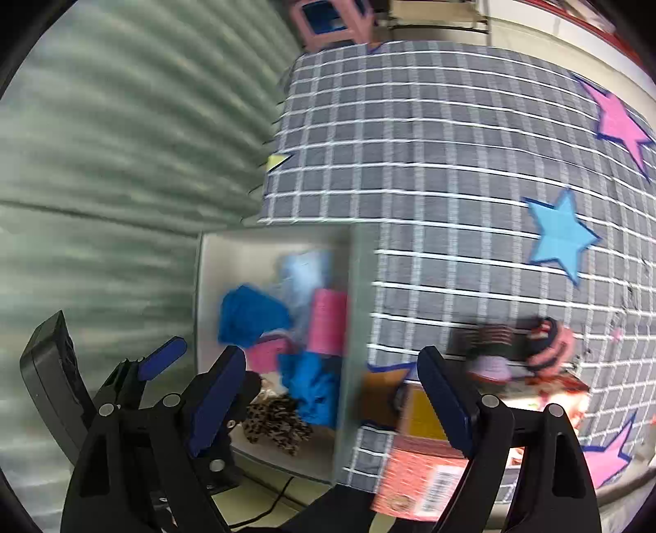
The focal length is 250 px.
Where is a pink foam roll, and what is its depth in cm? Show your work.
Position in the image: (325, 323)
Edges: (323, 355), (332, 289)
Apparent size = sqrt((332 - 323)^2 + (355 - 289)^2) = 67 px
Physical size: about 6.9 cm
Distance from the camera = focal length * physical size / apparent size = 250 * 6.9 / 67 = 25.7 cm
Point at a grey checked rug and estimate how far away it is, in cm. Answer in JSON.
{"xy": [451, 143], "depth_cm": 26.9}
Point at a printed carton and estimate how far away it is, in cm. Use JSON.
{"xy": [417, 471], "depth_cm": 13.6}
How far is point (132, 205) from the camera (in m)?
0.524
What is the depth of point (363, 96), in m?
0.313
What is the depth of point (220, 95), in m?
0.674
